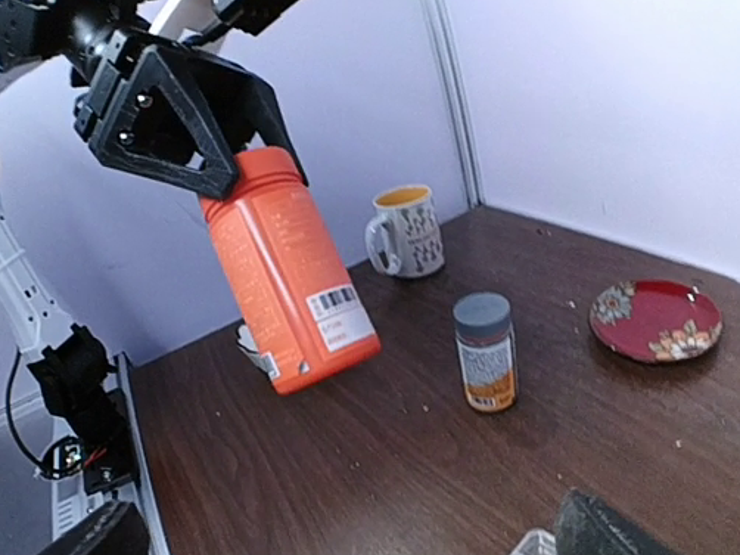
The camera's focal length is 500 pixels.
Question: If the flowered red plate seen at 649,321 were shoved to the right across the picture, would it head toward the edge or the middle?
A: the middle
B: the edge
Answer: B

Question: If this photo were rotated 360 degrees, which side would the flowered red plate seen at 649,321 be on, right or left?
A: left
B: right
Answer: B

